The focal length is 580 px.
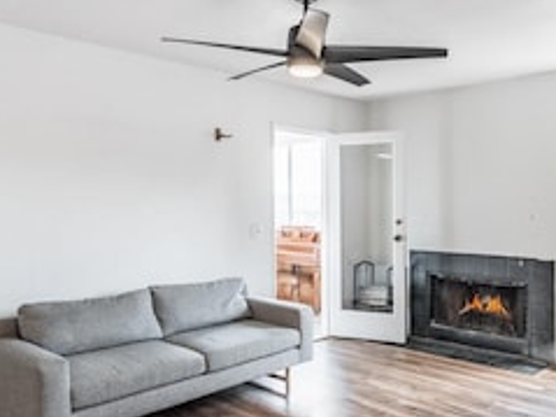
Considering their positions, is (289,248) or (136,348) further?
(289,248)

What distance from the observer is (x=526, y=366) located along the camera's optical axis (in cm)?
454

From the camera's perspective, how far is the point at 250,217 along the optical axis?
16.3 ft

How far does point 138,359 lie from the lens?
341cm

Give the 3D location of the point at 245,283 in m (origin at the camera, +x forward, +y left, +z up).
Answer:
(4.84, 0.24, -0.62)

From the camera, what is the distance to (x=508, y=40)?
12.2ft

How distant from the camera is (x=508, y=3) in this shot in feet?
9.98

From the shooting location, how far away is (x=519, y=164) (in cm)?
480

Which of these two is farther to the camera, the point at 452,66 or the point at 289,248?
the point at 289,248

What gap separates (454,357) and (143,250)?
2.74 metres

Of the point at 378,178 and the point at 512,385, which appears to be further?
the point at 378,178

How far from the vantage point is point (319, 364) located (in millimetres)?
4811

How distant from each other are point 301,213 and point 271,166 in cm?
249

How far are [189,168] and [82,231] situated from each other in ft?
3.17

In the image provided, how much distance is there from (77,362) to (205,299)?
3.65ft

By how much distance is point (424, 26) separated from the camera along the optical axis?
11.4 ft

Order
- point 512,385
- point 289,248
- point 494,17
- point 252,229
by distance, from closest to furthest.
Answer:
point 494,17 → point 512,385 → point 252,229 → point 289,248

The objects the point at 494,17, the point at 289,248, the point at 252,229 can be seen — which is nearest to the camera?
the point at 494,17

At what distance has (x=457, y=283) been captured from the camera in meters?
5.31

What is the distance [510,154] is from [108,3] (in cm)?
342

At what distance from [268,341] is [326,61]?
6.41ft

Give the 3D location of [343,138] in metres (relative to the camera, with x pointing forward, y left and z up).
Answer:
(5.58, -0.66, 0.67)

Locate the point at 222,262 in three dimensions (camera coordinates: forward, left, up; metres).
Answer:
(4.81, 0.43, -0.44)
